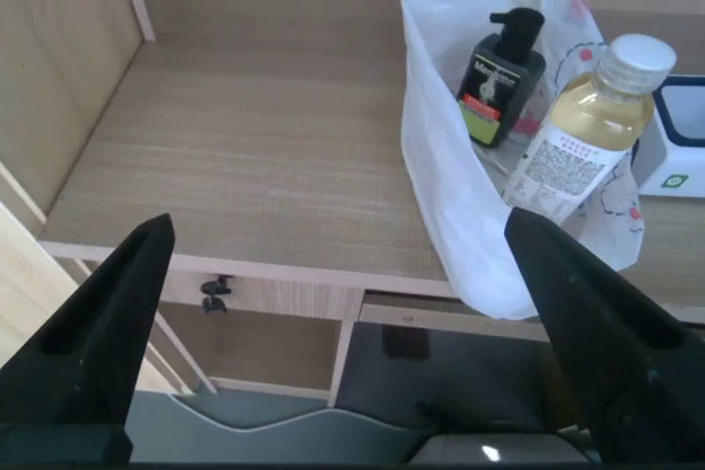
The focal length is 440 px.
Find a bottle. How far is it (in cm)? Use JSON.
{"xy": [600, 113], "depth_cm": 29.6}
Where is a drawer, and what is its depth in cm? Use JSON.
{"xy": [433, 314], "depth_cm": 48.1}
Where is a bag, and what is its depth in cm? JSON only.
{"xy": [457, 184], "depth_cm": 32.5}
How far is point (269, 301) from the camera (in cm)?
49.9
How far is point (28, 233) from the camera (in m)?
0.420
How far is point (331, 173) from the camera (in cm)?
45.3
